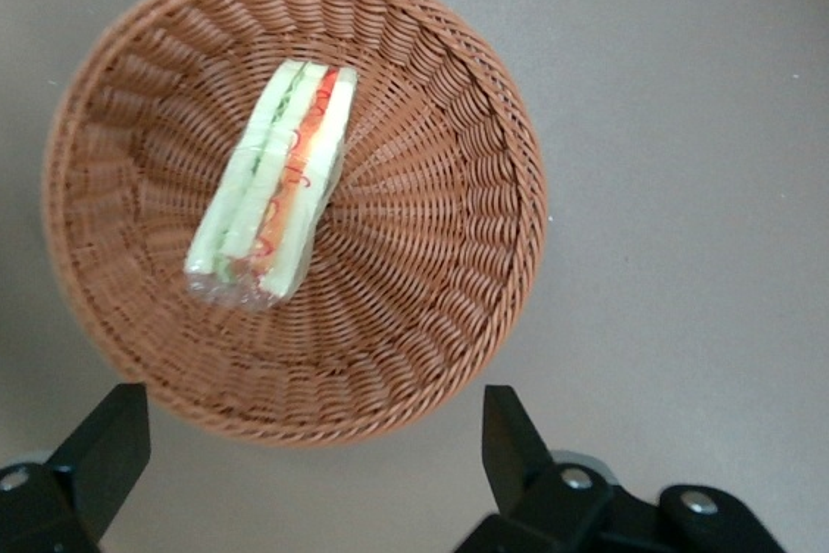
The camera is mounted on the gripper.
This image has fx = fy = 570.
### How much further along its pointing direction must the tool tip go to reach the level of the sandwich at 272,184? In cm, please.
About 12.9 centimeters.

### Can you confirm the sandwich at 272,184 lies to the right of the end effector? Write 1 for yes and 0 for no.
0

### Using the camera on my hand, how far up or down is the sandwich at 272,184 from where I point? In cm, please.
4.5 centimeters up.

